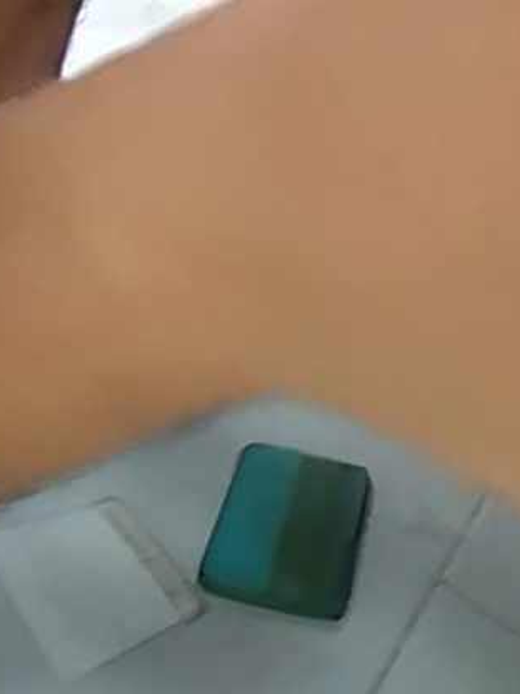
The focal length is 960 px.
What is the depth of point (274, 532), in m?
0.517
